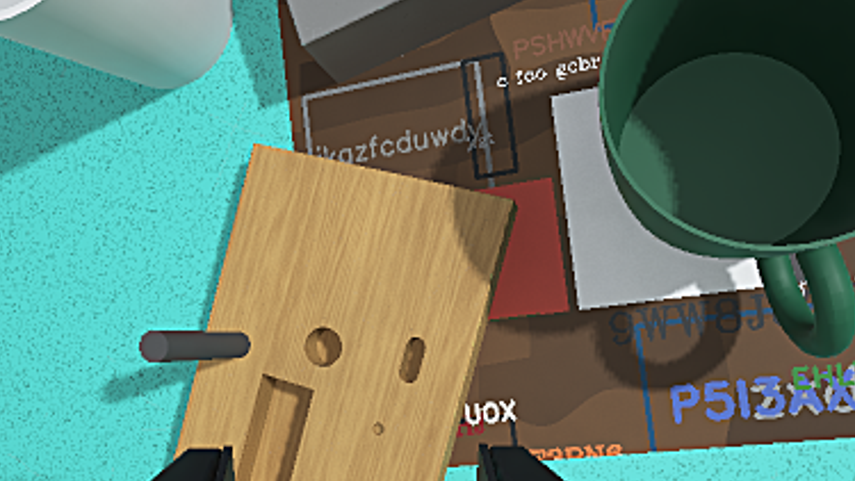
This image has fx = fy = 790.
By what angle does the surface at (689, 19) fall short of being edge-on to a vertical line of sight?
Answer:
5 deg
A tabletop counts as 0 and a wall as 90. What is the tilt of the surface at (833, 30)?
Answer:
84 deg
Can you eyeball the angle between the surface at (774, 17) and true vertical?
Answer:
6 deg
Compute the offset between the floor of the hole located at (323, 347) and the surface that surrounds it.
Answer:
0.015 metres
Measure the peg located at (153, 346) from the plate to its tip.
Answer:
0.064 metres
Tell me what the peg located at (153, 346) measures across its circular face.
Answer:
0.011 metres
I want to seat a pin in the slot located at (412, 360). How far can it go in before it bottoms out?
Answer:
0.011 metres
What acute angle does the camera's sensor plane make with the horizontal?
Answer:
13 deg
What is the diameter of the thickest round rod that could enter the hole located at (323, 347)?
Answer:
0.015 metres
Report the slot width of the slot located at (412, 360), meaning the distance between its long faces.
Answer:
0.008 metres
